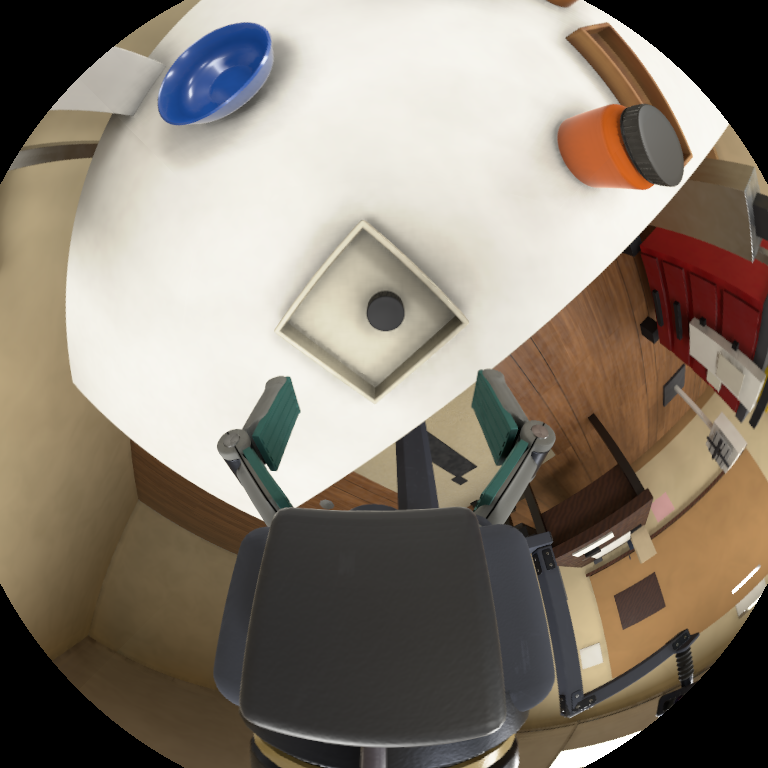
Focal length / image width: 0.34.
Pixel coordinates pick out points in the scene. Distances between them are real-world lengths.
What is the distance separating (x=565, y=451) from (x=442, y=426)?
1.189 meters

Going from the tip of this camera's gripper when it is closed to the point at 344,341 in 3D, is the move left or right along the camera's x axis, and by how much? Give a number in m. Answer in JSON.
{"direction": "left", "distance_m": 0.038}

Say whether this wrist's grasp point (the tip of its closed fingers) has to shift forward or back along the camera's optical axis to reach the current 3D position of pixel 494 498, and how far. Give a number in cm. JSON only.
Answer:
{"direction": "back", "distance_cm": 6.6}

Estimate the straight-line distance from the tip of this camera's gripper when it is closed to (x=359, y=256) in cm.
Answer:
12.7

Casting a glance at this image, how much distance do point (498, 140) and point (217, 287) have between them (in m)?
0.293

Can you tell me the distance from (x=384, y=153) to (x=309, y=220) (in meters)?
0.084

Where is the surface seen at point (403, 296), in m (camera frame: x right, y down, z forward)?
(0.017, -0.076, 0.218)

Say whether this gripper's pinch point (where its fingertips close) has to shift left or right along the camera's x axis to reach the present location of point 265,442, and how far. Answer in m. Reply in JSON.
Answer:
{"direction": "left", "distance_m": 0.049}

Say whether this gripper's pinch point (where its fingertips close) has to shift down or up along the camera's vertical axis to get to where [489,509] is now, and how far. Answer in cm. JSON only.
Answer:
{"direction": "down", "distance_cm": 3.6}

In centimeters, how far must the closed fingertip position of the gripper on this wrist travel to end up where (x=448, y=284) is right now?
13.4

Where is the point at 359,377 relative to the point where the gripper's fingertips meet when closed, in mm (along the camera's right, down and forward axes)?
(-25, -10, 128)

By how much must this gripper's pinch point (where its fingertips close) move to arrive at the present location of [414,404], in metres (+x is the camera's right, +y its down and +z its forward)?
(0.034, 0.020, 0.158)

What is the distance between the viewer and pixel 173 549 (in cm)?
271.5

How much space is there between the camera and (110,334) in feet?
0.745

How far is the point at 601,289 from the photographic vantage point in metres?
0.974

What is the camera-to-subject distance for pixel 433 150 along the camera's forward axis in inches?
5.77

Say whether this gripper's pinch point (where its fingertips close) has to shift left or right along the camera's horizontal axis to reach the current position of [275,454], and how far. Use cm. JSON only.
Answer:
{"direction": "left", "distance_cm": 4.9}

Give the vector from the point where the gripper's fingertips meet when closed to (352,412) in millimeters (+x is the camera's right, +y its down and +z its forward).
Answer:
(-37, 30, 165)

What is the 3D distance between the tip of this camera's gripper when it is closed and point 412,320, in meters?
0.116

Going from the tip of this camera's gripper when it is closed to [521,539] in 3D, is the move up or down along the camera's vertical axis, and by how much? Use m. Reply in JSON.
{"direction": "down", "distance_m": 0.032}
